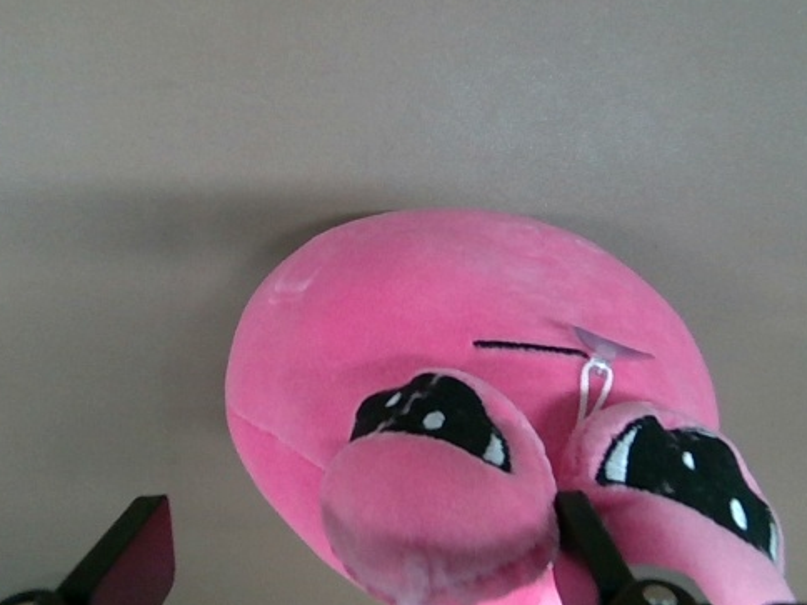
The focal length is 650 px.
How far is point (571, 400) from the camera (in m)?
0.171
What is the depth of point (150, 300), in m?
0.312
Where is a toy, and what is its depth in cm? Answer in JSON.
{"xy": [441, 370], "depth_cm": 16.5}
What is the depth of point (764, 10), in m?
0.286
